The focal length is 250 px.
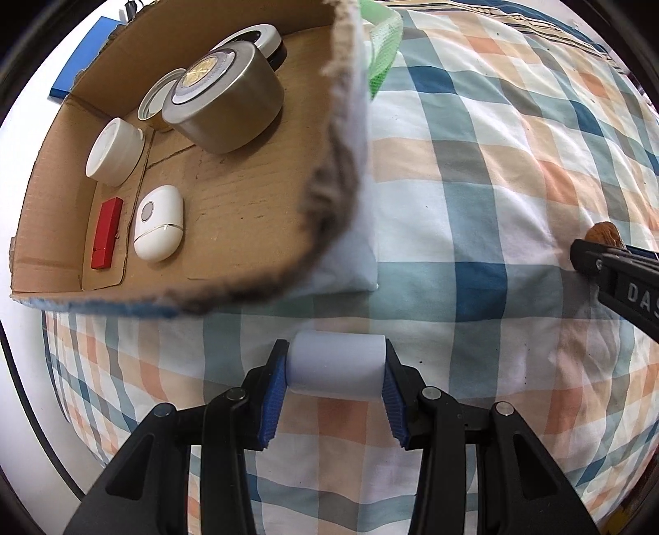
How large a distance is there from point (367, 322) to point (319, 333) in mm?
25

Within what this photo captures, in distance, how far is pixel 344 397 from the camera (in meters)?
0.105

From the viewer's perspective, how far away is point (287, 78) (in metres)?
0.146

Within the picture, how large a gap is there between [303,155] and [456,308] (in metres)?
0.121

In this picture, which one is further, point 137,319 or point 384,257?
point 137,319

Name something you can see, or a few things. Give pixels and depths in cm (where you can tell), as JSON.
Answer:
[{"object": "white cylinder", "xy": [337, 371], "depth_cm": 10.1}, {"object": "white jar", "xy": [115, 152]}, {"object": "checked bedcover", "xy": [474, 173], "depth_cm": 11.5}, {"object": "metal tin", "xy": [231, 103], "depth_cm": 10.3}, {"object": "red stick", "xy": [107, 233]}, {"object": "cardboard box", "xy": [247, 198], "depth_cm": 14.3}]

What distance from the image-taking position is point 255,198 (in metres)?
0.142

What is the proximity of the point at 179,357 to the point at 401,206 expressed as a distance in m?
0.168

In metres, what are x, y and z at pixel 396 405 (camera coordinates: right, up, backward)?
(0.022, -0.043, -0.077)

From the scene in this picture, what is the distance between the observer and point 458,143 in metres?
0.118

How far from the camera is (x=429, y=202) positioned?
0.120 meters

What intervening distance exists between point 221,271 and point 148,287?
7.6 centimetres

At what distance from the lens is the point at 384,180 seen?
0.126 m

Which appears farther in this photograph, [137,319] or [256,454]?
[137,319]

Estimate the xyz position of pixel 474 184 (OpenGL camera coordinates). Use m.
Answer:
(0.078, 0.052, -0.115)

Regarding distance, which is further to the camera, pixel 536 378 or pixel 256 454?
pixel 256 454

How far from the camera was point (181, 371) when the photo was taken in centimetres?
14.5

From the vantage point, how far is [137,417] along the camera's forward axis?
16.1cm
